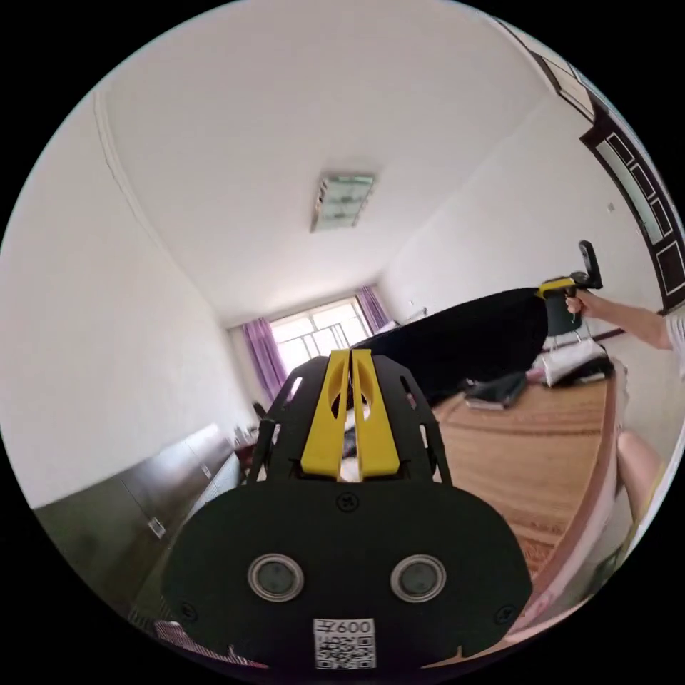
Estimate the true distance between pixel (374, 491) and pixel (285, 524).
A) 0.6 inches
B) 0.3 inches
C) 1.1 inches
C

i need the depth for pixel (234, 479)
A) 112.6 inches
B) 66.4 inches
B

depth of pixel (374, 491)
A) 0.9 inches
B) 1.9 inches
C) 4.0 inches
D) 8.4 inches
B

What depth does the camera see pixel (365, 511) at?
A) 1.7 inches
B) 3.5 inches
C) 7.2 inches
A

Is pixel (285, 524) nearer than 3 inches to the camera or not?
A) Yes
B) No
A

